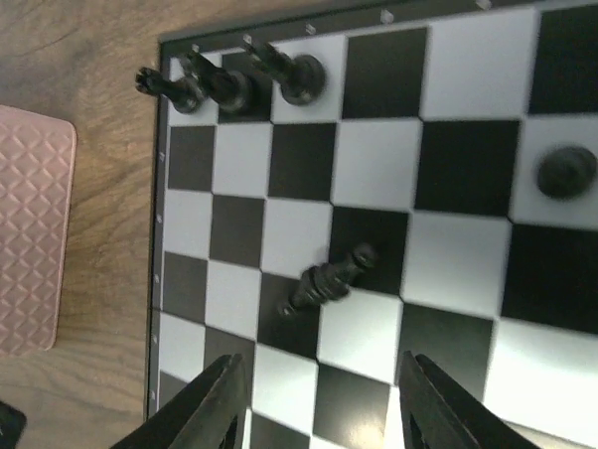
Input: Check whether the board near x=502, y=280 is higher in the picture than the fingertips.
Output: yes
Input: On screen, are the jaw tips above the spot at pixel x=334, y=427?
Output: yes
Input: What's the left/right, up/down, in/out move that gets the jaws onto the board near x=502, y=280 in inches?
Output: right: 2.3 in, up: 0.3 in, forward: 1.4 in
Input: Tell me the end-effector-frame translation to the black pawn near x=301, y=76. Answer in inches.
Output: left: 0.3 in, up: 2.6 in, forward: 3.2 in
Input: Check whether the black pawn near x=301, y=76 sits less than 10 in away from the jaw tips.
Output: yes
